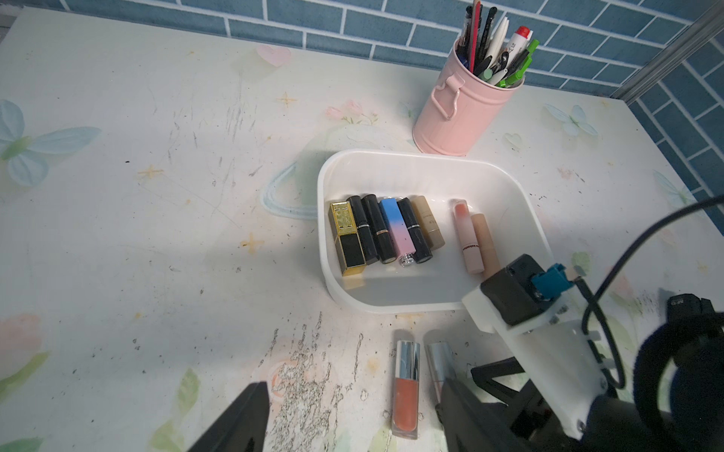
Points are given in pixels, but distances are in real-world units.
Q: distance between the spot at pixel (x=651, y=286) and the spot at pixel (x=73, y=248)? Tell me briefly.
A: Roughly 72.2 centimetres.
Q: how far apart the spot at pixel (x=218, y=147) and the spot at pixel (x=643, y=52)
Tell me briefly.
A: About 85.0 centimetres apart.
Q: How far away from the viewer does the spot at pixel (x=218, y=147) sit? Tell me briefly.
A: 31.2 centimetres, roughly.
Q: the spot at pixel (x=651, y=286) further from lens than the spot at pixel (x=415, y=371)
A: Yes.
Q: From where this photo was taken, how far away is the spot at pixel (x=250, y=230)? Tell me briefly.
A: Its depth is about 27.8 centimetres.
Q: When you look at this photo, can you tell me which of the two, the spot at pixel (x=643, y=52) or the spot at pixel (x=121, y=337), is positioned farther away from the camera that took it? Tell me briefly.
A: The spot at pixel (x=643, y=52) is the farther one.
